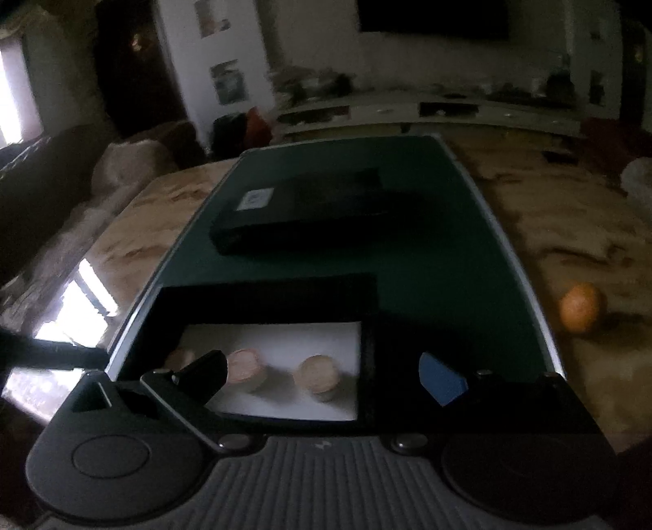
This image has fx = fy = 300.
Q: Locate an orange fruit and estimate the distance from the camera (inches). Write "null" for anything that's not in the picture.
A: column 580, row 306, 10 inches
Q: how far is pixel column 573, row 248 from pixel column 299, row 177 in real life
Use inches. Round it. Just the number.
A: 19
Q: Calculate the distance from pixel column 243, row 369 to pixel column 278, row 90. Use inches. Round it. Just the number.
A: 79
